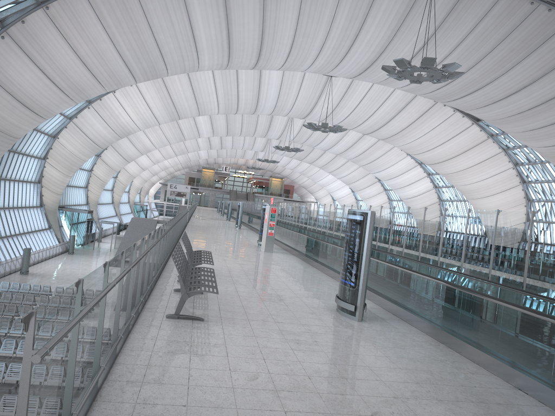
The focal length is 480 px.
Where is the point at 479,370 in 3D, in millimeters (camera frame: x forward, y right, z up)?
(6068, 2556, -2056)

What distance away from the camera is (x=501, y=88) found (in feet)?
104

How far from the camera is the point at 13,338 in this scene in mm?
18881

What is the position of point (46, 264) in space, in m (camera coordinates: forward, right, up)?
(38.79, -18.65, -4.57)

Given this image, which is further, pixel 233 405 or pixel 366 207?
pixel 366 207

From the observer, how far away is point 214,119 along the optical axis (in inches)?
2477

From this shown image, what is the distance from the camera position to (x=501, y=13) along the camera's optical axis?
86.8 ft

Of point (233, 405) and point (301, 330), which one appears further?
point (301, 330)

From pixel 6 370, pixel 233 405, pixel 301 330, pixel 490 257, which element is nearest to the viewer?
pixel 233 405

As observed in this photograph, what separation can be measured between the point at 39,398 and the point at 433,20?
29065 mm

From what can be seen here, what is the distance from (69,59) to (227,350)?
2559 centimetres

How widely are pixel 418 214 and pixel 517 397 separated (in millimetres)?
7301

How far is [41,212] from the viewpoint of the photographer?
45159 millimetres

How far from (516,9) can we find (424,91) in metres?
9.99

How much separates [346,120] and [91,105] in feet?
82.2

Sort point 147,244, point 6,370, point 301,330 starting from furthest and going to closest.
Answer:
point 6,370 > point 147,244 > point 301,330

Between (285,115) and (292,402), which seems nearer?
(292,402)

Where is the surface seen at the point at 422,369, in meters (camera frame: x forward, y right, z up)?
(5.84, 1.76, -1.96)

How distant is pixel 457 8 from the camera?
26.4 metres

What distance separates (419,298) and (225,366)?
4469mm

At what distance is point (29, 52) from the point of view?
993 inches

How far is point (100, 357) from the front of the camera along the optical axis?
4.32 meters

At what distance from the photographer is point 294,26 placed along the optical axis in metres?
27.9
